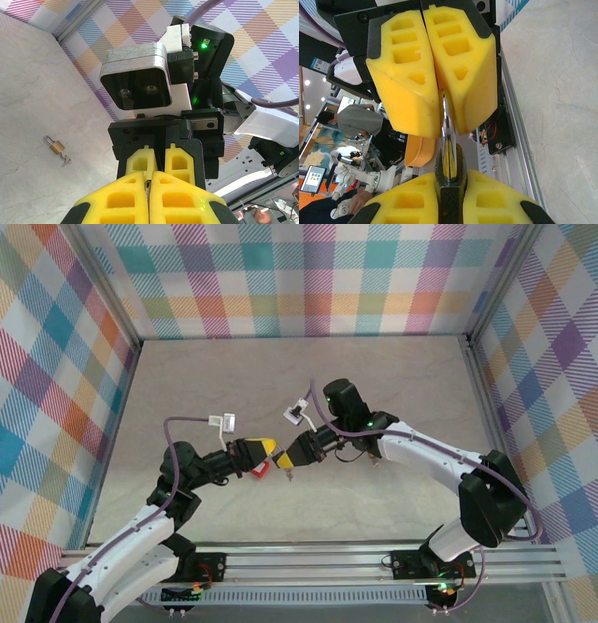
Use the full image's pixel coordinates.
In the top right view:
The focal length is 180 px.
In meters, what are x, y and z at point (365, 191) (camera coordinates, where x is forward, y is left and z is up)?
(0.897, 0.400, -0.389)

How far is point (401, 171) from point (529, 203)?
97.8 centimetres

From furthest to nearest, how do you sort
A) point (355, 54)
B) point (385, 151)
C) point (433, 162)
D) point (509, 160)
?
point (385, 151)
point (433, 162)
point (509, 160)
point (355, 54)

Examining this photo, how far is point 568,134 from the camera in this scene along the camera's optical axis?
0.281 meters

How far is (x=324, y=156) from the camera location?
332.2cm

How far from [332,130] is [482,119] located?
410.9 centimetres

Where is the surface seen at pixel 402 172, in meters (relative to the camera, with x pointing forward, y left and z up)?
(0.937, 0.222, -0.306)

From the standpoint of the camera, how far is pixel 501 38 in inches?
21.38

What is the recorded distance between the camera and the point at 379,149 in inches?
118.86

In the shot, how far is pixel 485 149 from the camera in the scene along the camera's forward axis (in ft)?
1.446

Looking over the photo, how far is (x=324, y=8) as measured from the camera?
0.525ft

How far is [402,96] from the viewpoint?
6.4cm

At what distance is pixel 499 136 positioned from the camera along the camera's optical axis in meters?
0.400

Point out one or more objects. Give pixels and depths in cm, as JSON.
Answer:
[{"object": "lock", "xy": [449, 205], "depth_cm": 6.4}, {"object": "silver key", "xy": [447, 123], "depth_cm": 5.9}]

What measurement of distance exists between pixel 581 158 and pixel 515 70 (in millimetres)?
251

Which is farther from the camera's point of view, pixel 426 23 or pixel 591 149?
pixel 591 149

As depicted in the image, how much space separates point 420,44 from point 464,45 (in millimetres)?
18
